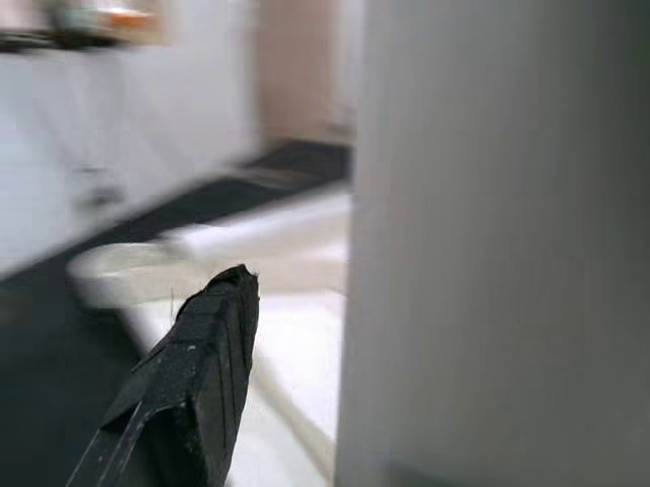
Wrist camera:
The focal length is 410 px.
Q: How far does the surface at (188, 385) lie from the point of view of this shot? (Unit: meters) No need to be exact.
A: 0.06 meters
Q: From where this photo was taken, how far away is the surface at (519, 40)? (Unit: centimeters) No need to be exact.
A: 6 centimeters
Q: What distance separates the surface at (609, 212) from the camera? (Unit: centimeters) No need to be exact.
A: 5 centimeters
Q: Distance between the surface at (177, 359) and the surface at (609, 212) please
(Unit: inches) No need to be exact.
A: 3 inches
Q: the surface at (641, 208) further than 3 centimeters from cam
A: yep
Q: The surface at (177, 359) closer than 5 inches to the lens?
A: yep
